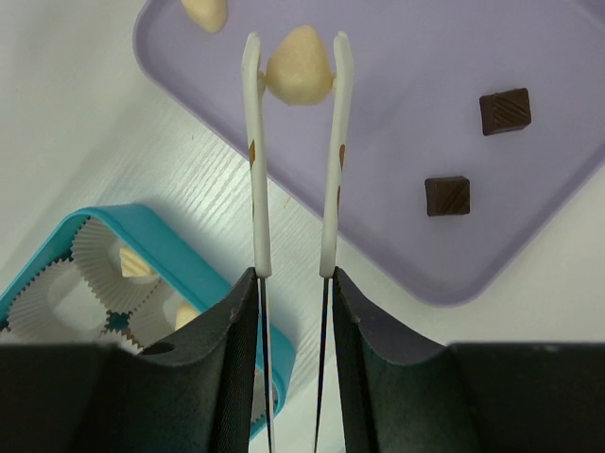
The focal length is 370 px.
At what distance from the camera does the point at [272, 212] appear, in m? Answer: Maybe 0.274 m.
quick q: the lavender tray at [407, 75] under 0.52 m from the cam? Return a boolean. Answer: True
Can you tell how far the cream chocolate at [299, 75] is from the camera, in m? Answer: Roughly 0.149 m.
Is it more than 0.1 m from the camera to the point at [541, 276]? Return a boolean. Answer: True
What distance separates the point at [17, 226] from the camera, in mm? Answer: 296 mm or so.
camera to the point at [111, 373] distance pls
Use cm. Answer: It's roughly 3.8 cm from the lens.
